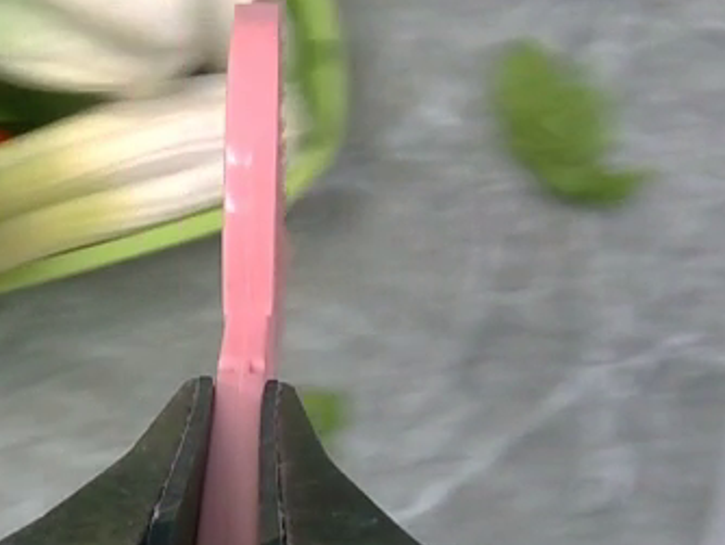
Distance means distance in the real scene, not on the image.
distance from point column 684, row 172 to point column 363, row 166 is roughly 19.2 centimeters
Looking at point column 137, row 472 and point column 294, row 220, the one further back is point column 294, row 220.
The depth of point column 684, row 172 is 51.8 centimeters.
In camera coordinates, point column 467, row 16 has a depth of 50.5 centimeters.
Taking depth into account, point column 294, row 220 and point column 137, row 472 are 36.3 centimeters apart.
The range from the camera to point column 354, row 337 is 45.0 centimeters.
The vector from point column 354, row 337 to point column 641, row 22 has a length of 26.3 centimeters.
